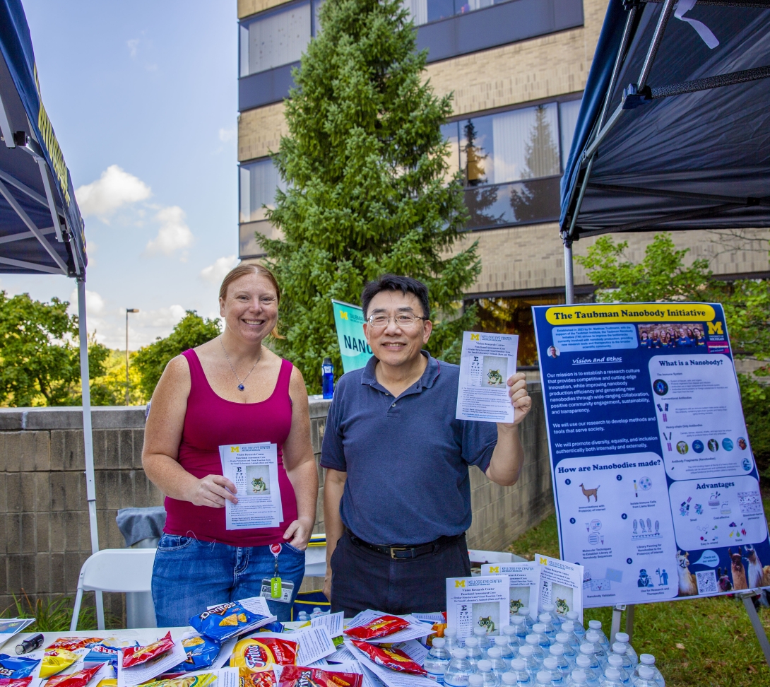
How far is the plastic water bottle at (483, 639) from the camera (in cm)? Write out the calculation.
Edges: (474, 626), (486, 655)
True size ≈ 8.6 cm
Apparent size = √((486 − 474)² + (655 − 626)²) = 31 px
Focal length ≈ 570 px
Distance = focal length × true size ÷ apparent size = 570 × 8.6 ÷ 31 = 158.1 cm
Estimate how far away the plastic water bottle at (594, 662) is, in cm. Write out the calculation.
Edges: (584, 643), (598, 676)
True size ≈ 9.0 cm
Apparent size = √((598 − 584)² + (676 − 643)²) = 36 px
Distance = focal length × true size ÷ apparent size = 570 × 9.0 ÷ 36 = 142.5 cm
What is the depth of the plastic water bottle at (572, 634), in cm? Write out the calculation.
Edges: (564, 622), (578, 646)
True size ≈ 7.7 cm
Apparent size = √((578 − 564)² + (646 − 622)²) = 28 px
Distance = focal length × true size ÷ apparent size = 570 × 7.7 ÷ 28 = 156.8 cm
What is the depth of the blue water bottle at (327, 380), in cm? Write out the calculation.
Edges: (327, 357), (327, 399)
True size ≈ 34.2 cm
Apparent size = 399 − 357 = 42 px
Distance = focal length × true size ÷ apparent size = 570 × 34.2 ÷ 42 = 464.1 cm
